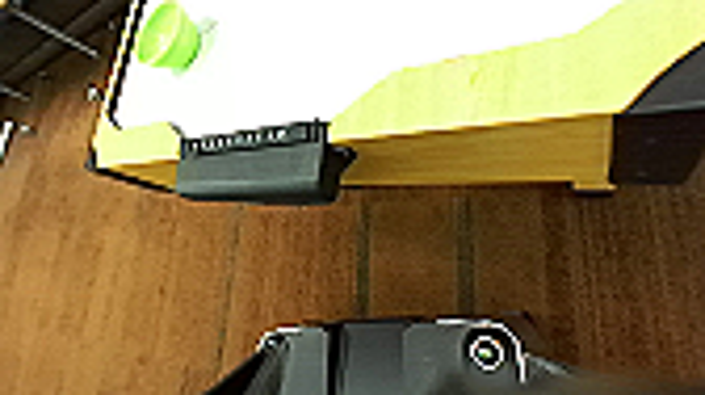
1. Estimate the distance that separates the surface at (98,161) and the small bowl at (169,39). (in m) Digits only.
0.25
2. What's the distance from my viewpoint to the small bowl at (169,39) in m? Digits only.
0.56
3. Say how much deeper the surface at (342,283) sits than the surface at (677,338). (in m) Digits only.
0.44
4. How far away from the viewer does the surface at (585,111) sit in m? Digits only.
0.23
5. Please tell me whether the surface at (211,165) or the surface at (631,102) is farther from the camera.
surface at (211,165)
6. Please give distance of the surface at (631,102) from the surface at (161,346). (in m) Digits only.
1.86
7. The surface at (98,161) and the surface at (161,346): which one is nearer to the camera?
surface at (98,161)
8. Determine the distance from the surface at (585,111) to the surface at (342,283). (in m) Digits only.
1.04
